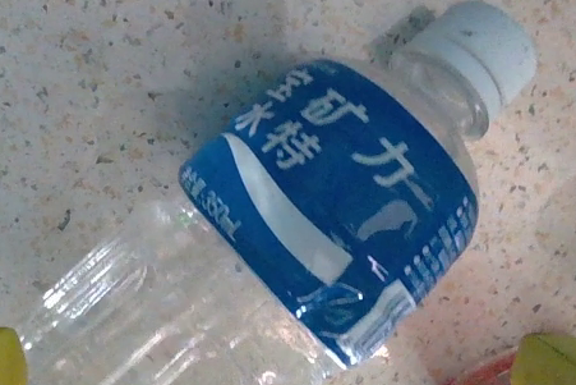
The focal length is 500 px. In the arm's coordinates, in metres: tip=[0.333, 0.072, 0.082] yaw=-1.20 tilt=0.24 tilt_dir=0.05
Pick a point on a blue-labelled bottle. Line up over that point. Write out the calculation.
Blue-labelled bottle: pixel (313, 224)
Where the gripper would land: (252, 224)
Error right in the picture ~ 0.012 m
Error up in the picture ~ 0.019 m
Picture right, in the arm's axes = (cos(yaw), sin(yaw)) = (cos(-1.20), sin(-1.20)) = (0.362, -0.932)
Picture up, in the arm's axes = (-sin(yaw), cos(yaw)) = (0.932, 0.362)
Move = error right * picture right + error up * picture up = 0.012 * (0.362, -0.932) + 0.019 * (0.932, 0.362) = (0.022, -0.004) m
Target = tip + move = (0.333, 0.072) + (0.022, -0.004) = (0.355, 0.068) m
Length of the move = sqrt(0.022**2 + (-0.004)**2) = 0.022 m
Lined up to begin with (within 0.02 m)? 0.022 >= 0.02, so no
